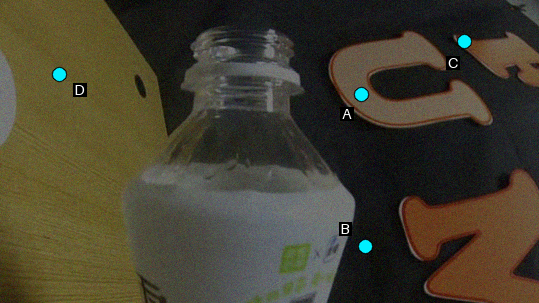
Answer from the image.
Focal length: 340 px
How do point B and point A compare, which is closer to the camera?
point B
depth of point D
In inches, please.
13.3 inches
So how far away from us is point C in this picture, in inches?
27.7 inches
